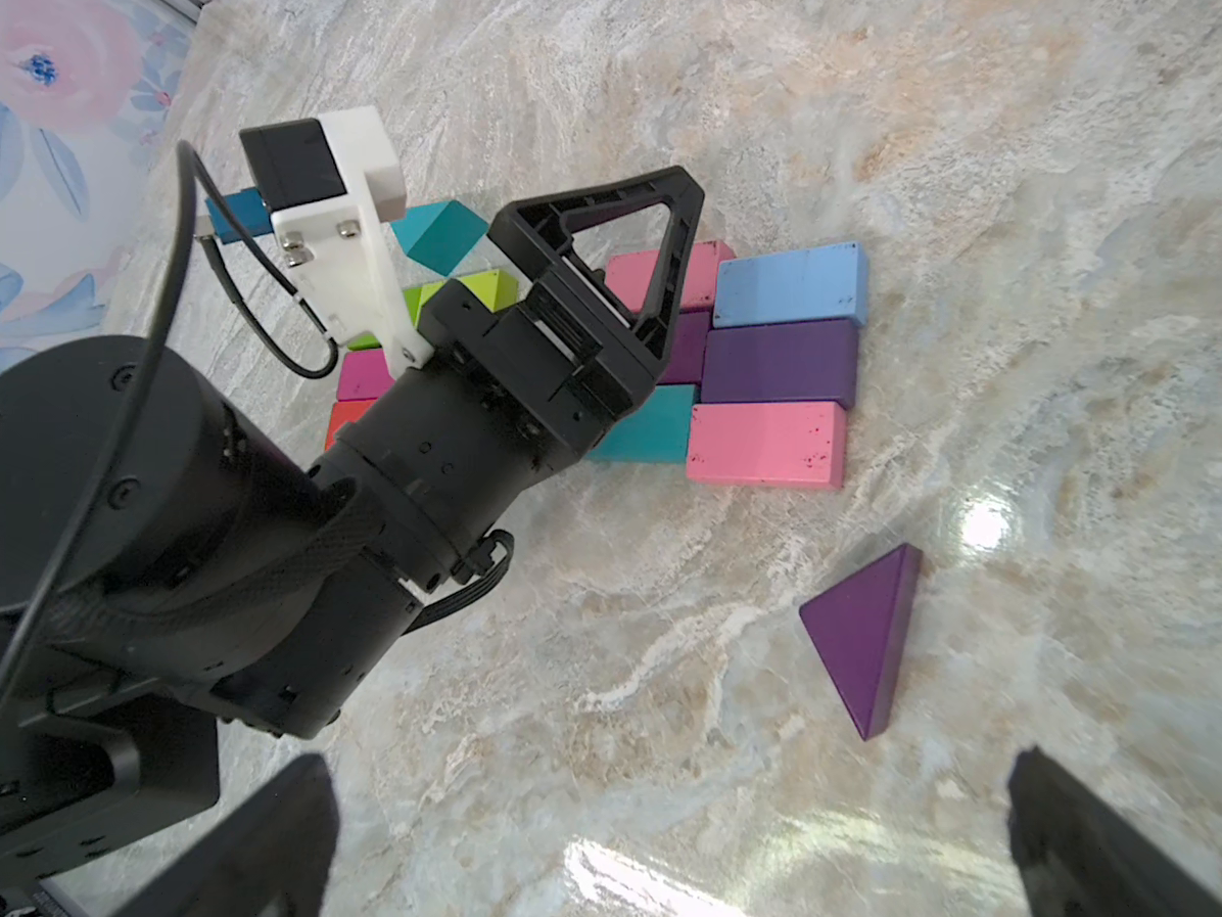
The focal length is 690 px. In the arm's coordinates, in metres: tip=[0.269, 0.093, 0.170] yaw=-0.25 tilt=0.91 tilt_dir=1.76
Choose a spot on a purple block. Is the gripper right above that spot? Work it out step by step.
Purple block: at (858, 616)
Where the gripper would land: (917, 713)
Gap right in the image ≈ -0.009 m
Gap up in the image ≈ 0.028 m
Image right, in the arm's axes = (cos(yaw), sin(yaw)) = (cos(-0.25), sin(-0.25)) = (0.969, -0.247)
Image up, in the arm's axes = (-sin(yaw), cos(yaw)) = (0.247, 0.969)
Move = gap right * image right + gap up * image up = -0.009 * (0.969, -0.247) + 0.028 * (0.247, 0.969) = (-0.002, 0.029) m
New position = tip + move = (0.269, 0.093) + (-0.002, 0.029) = (0.267, 0.122) m
Distance to move = sqrt((-0.002)^2 + 0.029^2) = 0.029 m
Lined up (within 0.02 m)? 0.029 >= 0.02, so no
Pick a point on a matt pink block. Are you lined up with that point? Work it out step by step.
Matt pink block: at (361, 374)
Where the gripper would land: (917, 713)
Gap right in the image ≈ -0.294 m
Gap up in the image ≈ 0.158 m
Image right, in the arm's axes = (cos(yaw), sin(yaw)) = (cos(-0.25), sin(-0.25)) = (0.969, -0.247)
Image up, in the arm's axes = (-sin(yaw), cos(yaw)) = (0.247, 0.969)
Move = gap right * image right + gap up * image up = -0.294 * (0.969, -0.247) + 0.158 * (0.247, 0.969) = (-0.246, 0.226) m
New position = tip + move = (0.269, 0.093) + (-0.246, 0.226) = (0.023, 0.319) m
Distance to move = sqrt((-0.246)^2 + 0.226^2) = 0.334 m
Lined up (within 0.02 m)? 0.334 >= 0.02, so no
